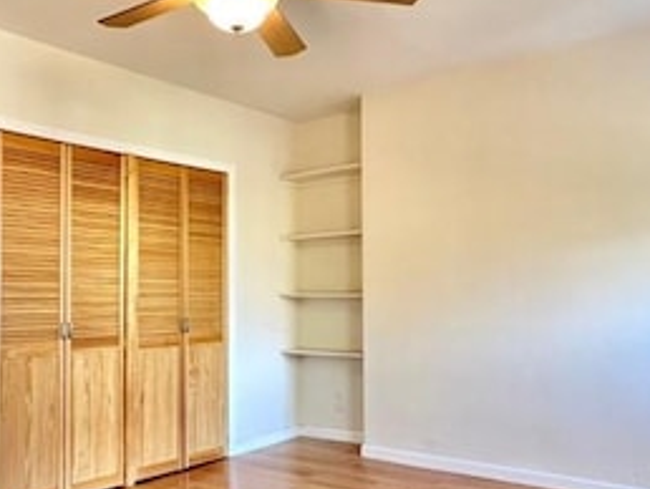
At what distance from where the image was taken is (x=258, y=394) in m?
4.96

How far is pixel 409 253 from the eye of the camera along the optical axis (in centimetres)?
442

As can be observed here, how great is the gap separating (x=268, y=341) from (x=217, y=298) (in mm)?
636

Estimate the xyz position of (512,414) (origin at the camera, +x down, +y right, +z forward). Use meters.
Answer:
(1.07, 1.19, 3.91)

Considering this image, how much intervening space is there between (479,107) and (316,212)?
1.69 meters

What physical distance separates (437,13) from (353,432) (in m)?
3.14

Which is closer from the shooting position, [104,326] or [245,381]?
[104,326]

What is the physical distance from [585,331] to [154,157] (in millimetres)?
2905

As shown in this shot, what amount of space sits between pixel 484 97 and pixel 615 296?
1.49m

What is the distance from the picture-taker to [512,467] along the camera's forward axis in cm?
388

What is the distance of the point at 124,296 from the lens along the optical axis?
408 cm

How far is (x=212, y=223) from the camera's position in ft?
15.4

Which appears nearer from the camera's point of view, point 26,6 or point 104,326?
point 26,6

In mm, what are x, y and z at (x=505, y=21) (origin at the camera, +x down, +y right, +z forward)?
(-1180, 981, 3494)

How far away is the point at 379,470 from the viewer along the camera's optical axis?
4.19 m

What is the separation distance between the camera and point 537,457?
12.5 ft

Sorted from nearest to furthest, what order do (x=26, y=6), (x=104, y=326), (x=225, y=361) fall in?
(x=26, y=6) → (x=104, y=326) → (x=225, y=361)

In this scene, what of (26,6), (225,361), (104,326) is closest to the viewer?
(26,6)

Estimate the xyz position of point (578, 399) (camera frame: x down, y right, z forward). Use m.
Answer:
(0.92, 1.50, 3.68)

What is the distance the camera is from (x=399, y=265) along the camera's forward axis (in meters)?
4.46

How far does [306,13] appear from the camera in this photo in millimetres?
3388

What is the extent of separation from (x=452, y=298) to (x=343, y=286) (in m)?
1.15
